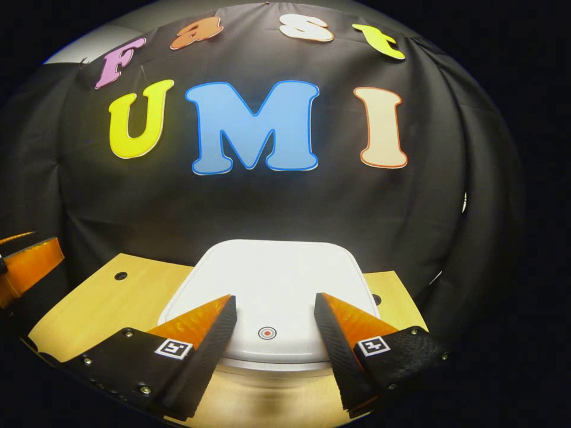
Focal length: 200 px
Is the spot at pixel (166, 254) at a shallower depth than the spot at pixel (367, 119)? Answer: no
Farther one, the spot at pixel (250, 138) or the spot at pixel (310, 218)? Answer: the spot at pixel (310, 218)
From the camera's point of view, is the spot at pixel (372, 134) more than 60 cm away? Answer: no
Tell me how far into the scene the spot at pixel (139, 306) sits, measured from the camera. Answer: 33.9 cm
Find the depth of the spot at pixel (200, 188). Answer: 45.7 cm
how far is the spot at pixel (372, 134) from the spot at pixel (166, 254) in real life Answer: 74.0 cm
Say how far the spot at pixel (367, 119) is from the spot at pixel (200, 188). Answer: 48.4 cm
